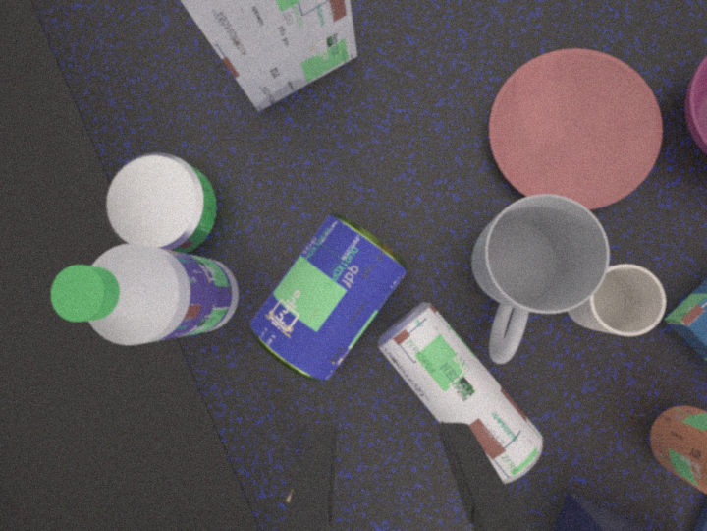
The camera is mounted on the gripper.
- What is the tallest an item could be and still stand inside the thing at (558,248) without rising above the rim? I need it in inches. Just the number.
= 2.9
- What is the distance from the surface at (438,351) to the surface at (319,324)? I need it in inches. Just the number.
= 3.4
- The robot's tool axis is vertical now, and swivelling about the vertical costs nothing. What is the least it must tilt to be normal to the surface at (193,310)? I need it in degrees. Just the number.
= 90
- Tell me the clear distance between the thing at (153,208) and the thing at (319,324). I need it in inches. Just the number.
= 3.4
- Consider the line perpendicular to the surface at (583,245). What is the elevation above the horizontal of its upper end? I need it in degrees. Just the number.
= 2
